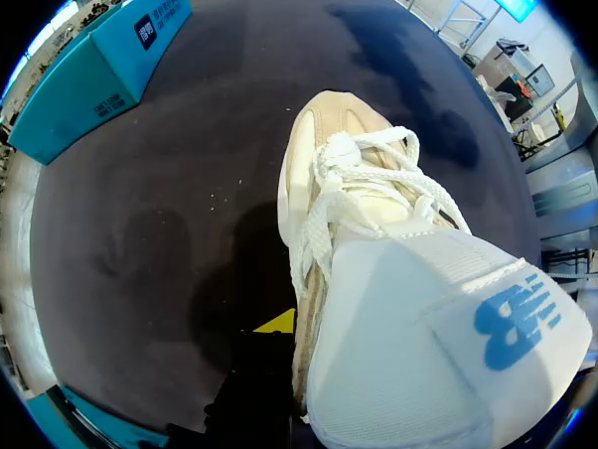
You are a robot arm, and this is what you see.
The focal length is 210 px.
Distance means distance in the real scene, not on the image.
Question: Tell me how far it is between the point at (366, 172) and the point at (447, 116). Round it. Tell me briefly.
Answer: Straight line: 25 cm.

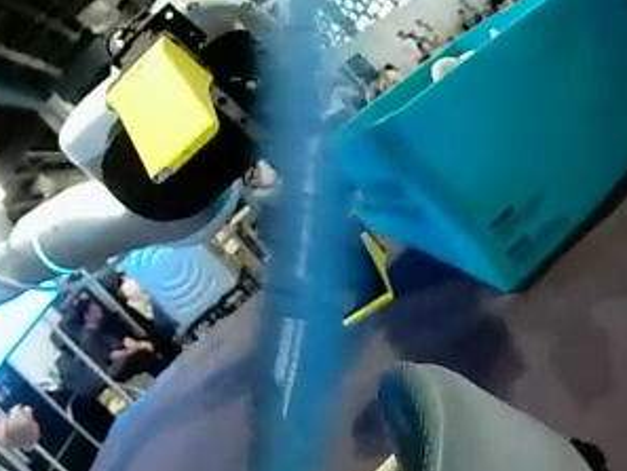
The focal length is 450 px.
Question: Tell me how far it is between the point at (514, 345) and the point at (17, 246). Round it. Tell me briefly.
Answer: Straight line: 55 cm.

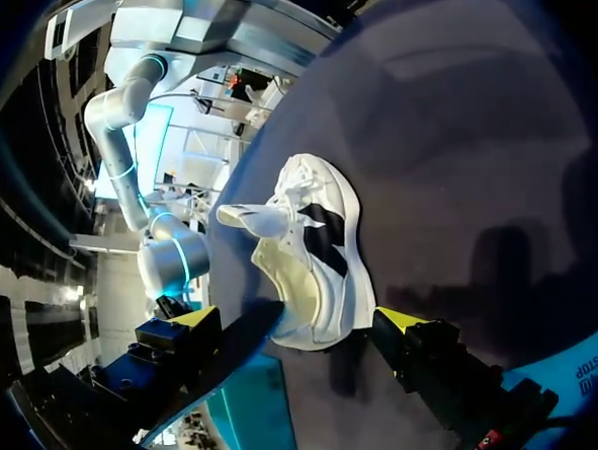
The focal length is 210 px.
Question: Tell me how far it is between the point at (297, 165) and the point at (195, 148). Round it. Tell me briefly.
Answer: Straight line: 369 cm.

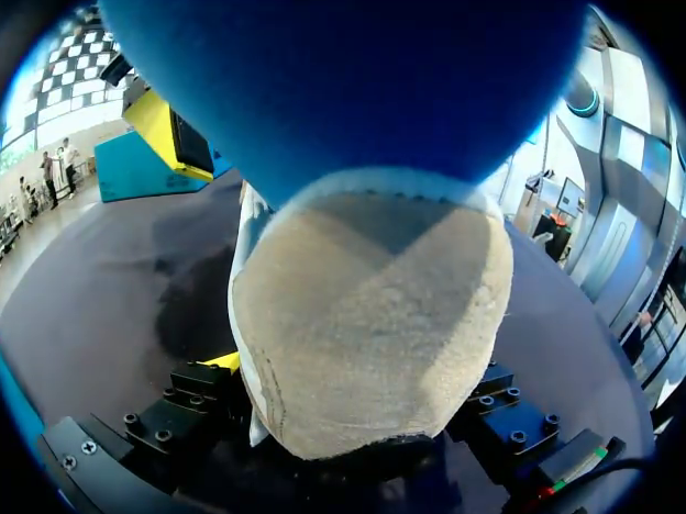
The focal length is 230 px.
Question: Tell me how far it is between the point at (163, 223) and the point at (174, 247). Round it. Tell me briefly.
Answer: Straight line: 8 cm.

